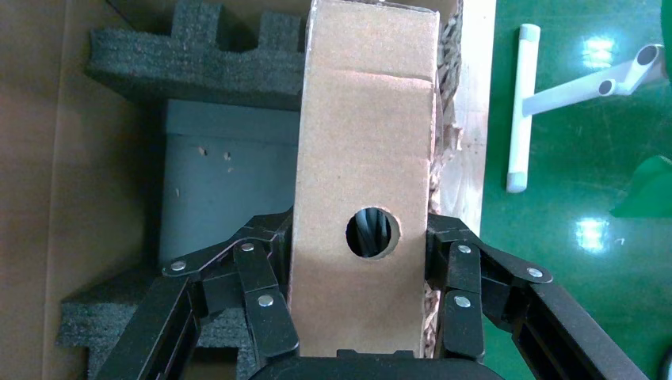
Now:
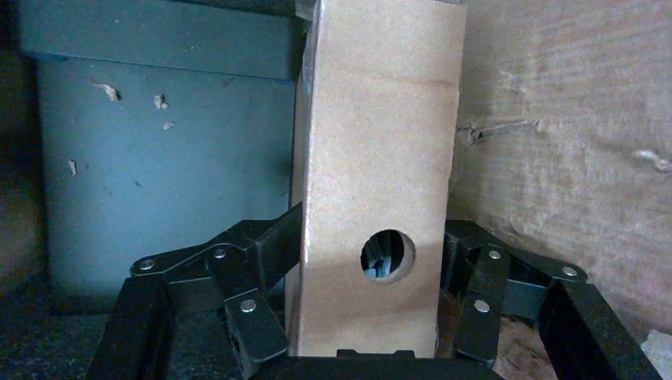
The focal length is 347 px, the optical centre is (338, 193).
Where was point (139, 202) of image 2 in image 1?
[210, 213]
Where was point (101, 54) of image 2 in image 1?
[200, 132]
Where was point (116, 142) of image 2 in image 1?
[202, 178]
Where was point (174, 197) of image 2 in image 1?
[230, 211]
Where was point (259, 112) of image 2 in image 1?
[281, 163]
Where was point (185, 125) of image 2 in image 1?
[240, 169]
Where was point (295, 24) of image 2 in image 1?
hidden
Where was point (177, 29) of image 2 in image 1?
[240, 119]
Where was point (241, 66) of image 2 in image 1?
[272, 137]
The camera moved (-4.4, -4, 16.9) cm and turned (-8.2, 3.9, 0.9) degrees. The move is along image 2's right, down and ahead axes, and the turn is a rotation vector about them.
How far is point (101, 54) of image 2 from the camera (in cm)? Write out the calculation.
Same point in image 1: (200, 132)
Lens distortion: small
With the camera's turn undone = (200, 132) rotated by (8.2, -3.9, -0.9) degrees = (165, 79)
Shift in x = 165 - 101 = 64 px
Pixels from centre = 165 - 338 = -173 px
Depth = (focal length · move right - pixels from centre · move ahead) / shift = (347 · (-4.4) - (-173) · 16.9) / 64 = (-1526.8 - (-2923.7)) / 64 = 1396.9 / 64 = 21.8 cm
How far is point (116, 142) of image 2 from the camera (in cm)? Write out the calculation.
Same point in image 1: (202, 178)
Lens distortion: small
With the camera's turn undone = (202, 178) rotated by (8.2, -3.9, -0.9) degrees = (171, 129)
Shift in x = 171 - 116 = 55 px
Pixels from centre = 171 - 338 = -167 px
Depth = (focal length · move right - pixels from centre · move ahead) / shift = (347 · (-4.4) - (-167) · 16.9) / 55 = (-1526.8 - (-2822.3)) / 55 = 1295.5 / 55 = 23.6 cm
